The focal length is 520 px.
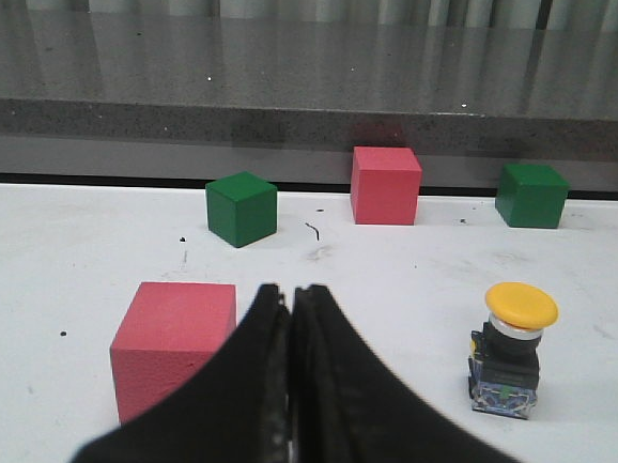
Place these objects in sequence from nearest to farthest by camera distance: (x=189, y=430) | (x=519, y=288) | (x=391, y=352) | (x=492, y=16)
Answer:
1. (x=189, y=430)
2. (x=519, y=288)
3. (x=391, y=352)
4. (x=492, y=16)

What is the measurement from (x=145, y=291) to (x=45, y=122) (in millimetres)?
327

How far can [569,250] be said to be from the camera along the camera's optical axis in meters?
0.49

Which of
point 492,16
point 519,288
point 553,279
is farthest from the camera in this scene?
point 492,16

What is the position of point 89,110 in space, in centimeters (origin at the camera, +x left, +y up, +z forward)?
(22.9, 12.6, 54.0)

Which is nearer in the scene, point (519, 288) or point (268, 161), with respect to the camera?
point (519, 288)

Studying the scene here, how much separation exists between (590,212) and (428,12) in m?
0.71

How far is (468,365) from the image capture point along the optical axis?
14.28 inches

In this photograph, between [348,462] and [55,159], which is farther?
[55,159]

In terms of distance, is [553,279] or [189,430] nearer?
[189,430]

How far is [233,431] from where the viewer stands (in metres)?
0.06

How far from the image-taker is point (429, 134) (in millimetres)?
553

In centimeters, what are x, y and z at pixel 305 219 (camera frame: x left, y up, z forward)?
(0.4, 1.2, 53.0)

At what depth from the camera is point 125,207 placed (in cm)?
53.4

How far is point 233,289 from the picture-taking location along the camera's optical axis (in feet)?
1.06

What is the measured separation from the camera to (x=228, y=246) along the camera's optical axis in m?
0.48

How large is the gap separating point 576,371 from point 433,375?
3.83 inches

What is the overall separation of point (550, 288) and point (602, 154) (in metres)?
0.21

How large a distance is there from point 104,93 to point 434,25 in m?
0.80

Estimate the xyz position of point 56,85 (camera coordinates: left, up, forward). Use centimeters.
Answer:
(28.4, 16.5, 58.1)

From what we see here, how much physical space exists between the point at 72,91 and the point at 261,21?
589 millimetres

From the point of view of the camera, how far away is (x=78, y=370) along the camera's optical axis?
341mm

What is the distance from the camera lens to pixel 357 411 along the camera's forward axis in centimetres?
6.9
